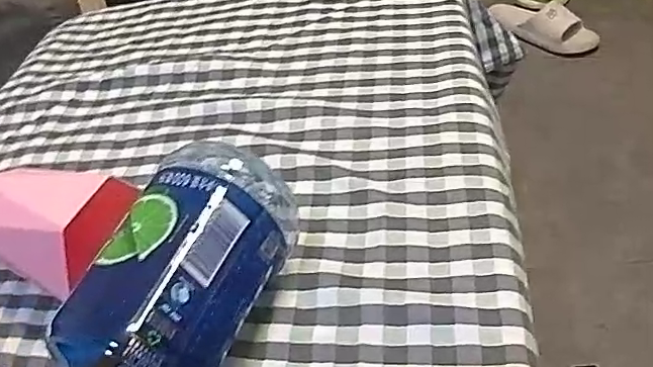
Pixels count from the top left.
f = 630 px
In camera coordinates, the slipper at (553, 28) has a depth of 133.6 cm.
